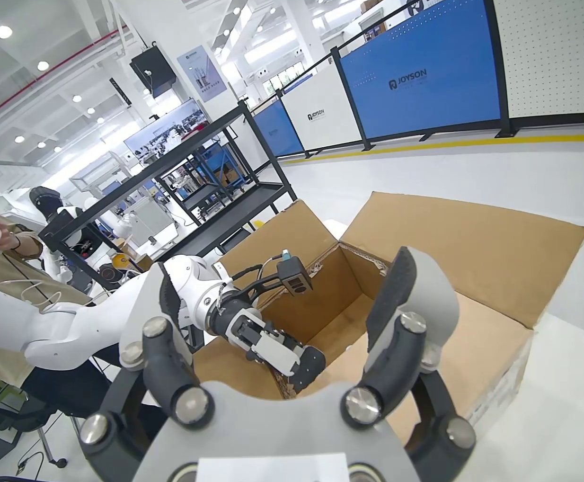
range to pixel <168, 58> - 3.17 meters
pixel <416, 152> to pixel <497, 34> dist - 1.00 meters
farther target (pixel <497, 34>, pixel <307, 237>) - pixel <497, 34>
depth reading for pixel <153, 58> - 3.15 meters
